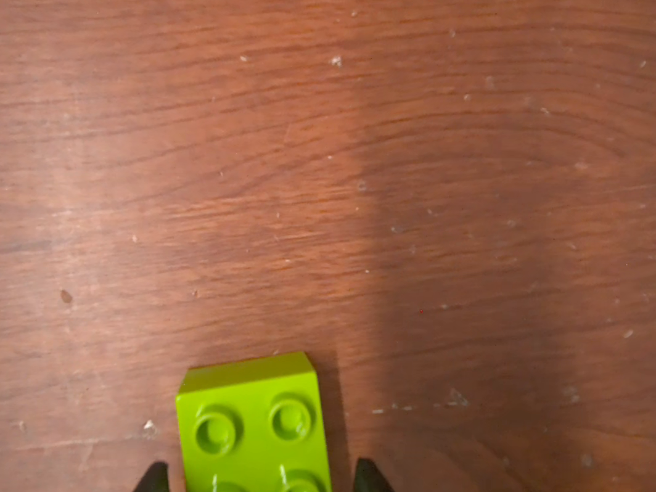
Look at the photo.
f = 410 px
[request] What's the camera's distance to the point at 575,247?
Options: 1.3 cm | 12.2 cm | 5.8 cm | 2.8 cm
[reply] 12.2 cm
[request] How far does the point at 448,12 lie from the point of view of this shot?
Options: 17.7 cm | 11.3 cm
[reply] 11.3 cm
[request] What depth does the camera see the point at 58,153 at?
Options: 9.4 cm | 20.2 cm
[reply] 9.4 cm
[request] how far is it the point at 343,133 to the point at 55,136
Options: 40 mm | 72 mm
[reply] 72 mm
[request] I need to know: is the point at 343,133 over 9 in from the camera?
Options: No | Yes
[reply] No
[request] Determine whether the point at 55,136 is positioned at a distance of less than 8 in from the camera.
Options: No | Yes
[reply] Yes
